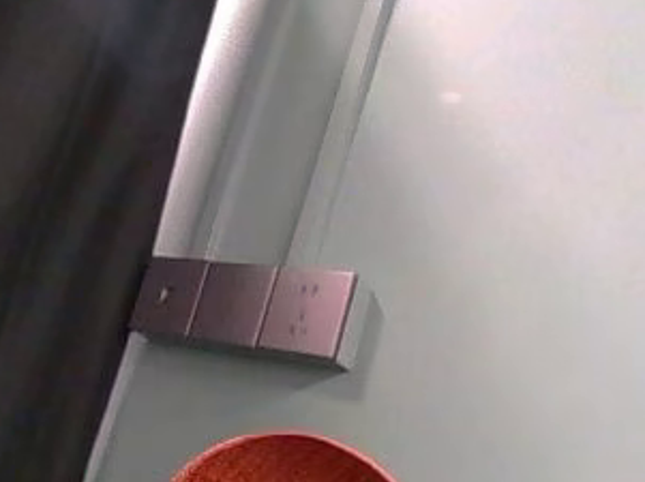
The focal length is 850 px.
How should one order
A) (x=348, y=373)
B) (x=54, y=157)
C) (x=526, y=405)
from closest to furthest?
1. (x=526, y=405)
2. (x=348, y=373)
3. (x=54, y=157)

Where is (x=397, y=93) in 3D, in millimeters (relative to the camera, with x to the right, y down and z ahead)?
(75, -152, 887)

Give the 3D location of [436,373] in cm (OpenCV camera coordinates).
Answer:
(9.6, 11.5, 74.4)

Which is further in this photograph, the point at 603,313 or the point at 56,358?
the point at 56,358

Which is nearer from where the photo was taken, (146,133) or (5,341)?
(5,341)

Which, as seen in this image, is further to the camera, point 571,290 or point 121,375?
point 121,375

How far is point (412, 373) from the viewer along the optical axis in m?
0.75

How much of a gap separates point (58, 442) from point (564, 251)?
52.7cm

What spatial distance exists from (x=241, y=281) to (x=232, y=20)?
1.231 feet

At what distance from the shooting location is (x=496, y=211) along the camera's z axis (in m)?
0.78

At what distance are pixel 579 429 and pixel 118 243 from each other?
0.50 metres

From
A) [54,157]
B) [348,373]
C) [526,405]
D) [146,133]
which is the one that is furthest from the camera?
[146,133]

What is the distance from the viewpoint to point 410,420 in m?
0.74

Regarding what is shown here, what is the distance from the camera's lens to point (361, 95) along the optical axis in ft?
2.96

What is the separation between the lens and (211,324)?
0.84 metres

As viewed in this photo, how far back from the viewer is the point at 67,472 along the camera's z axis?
85.1cm

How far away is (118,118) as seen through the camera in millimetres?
942

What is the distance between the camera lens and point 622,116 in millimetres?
767

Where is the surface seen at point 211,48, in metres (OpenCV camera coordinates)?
(-0.138, -0.236, 1.031)

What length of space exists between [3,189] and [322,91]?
0.36m

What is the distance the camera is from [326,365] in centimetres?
78.0

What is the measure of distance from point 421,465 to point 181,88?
0.54 metres

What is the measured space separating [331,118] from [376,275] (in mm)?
188
